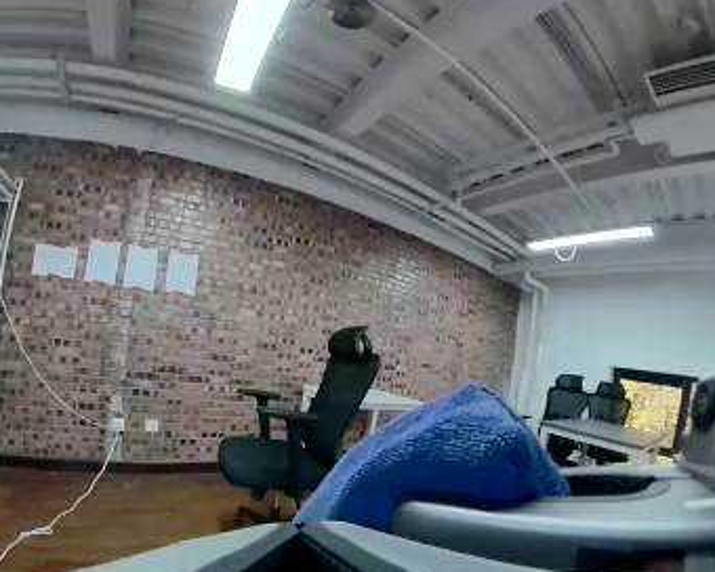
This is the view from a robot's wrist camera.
The spot at (70, 276) lies at roughly 1.63 meters from the camera.
Measured in 3D, the distance from the spot at (68, 343) to the spot at (400, 379) is 2.94 meters.
The distance from the camera to the spot at (583, 331) is 3.83 meters.
In terms of distance to the camera, between the spot at (135, 461) and the spot at (400, 379) the larger belongs to the spot at (400, 379).
The camera is separated from the spot at (209, 497) by 1.60 meters.
